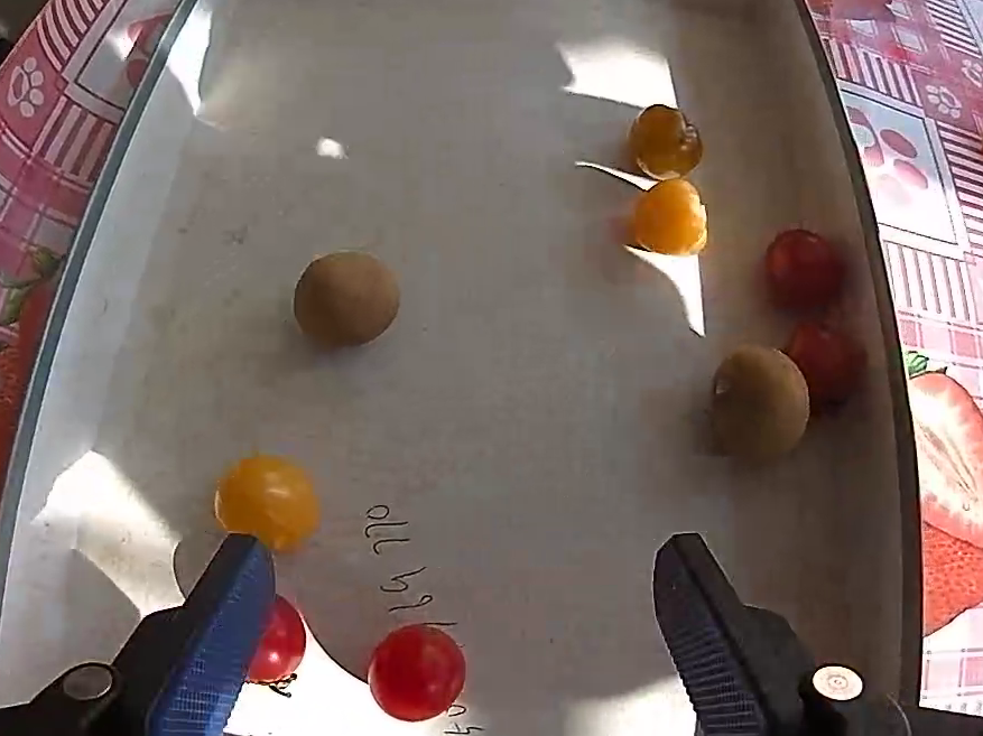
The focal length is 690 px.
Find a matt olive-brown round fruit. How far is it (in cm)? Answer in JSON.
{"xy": [346, 299], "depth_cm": 16.3}
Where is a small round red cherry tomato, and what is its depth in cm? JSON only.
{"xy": [415, 668], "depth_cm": 13.8}
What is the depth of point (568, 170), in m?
0.20
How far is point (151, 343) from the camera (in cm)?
18.2
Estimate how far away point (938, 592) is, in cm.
15.7
